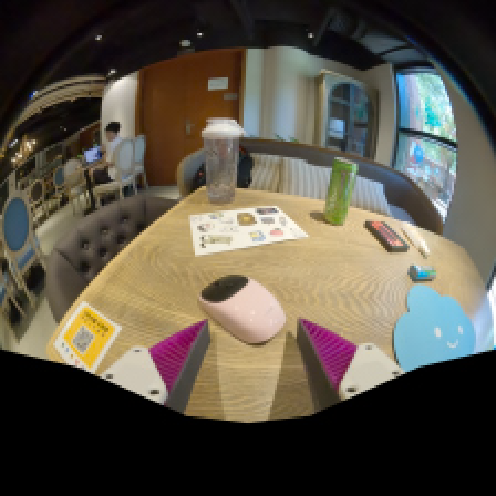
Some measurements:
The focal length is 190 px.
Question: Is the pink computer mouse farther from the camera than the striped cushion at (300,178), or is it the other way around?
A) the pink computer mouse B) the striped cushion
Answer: B

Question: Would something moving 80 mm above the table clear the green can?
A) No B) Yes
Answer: A

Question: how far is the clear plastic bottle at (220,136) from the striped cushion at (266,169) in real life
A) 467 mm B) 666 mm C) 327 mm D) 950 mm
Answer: D

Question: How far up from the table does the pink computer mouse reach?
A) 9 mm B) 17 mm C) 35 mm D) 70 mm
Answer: C

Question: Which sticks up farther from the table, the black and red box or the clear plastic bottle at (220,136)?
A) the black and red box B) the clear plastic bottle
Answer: B

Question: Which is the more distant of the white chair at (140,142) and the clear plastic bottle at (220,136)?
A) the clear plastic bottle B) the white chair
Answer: B

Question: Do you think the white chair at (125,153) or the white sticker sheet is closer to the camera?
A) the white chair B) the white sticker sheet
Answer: B

